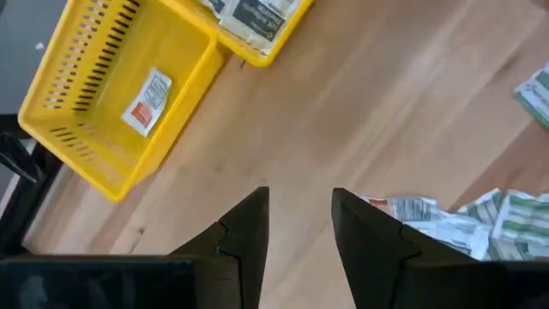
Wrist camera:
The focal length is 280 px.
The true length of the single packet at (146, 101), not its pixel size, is 2.3 in.
